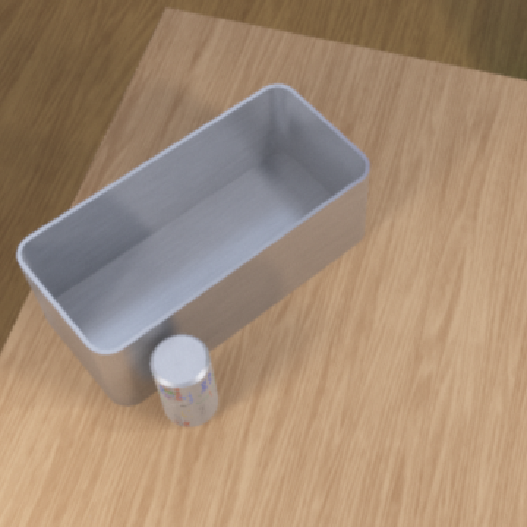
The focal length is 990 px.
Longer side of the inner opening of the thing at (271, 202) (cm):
39.6 cm
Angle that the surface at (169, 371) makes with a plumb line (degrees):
89 deg
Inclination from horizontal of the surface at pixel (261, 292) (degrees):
90 deg
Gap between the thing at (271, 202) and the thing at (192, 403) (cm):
0.7 cm
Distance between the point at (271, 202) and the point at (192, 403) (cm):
33.9 cm
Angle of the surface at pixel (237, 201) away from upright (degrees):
90 deg
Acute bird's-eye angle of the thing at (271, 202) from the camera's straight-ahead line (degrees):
55 deg
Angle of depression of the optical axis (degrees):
59 deg
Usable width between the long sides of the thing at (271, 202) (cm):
18.1 cm
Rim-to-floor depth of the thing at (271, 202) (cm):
13.9 cm
